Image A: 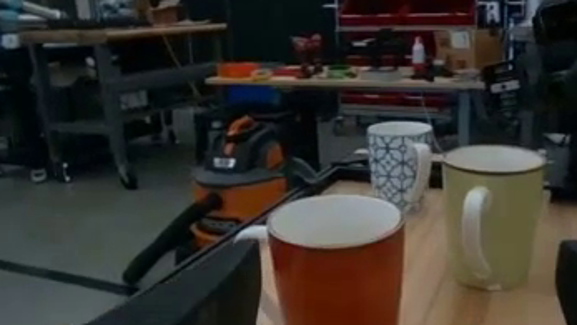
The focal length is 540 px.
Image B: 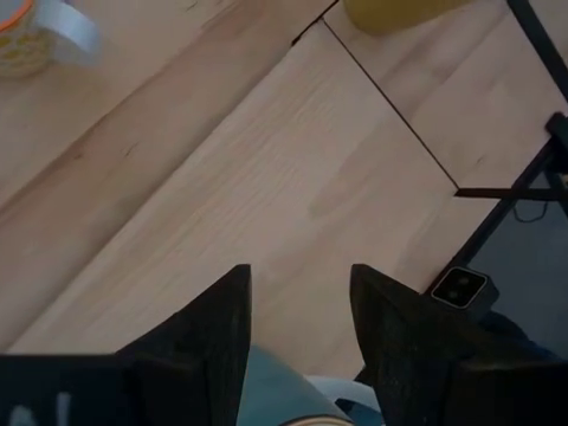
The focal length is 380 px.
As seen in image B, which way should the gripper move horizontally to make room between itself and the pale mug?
Right.
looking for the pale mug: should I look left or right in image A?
Right.
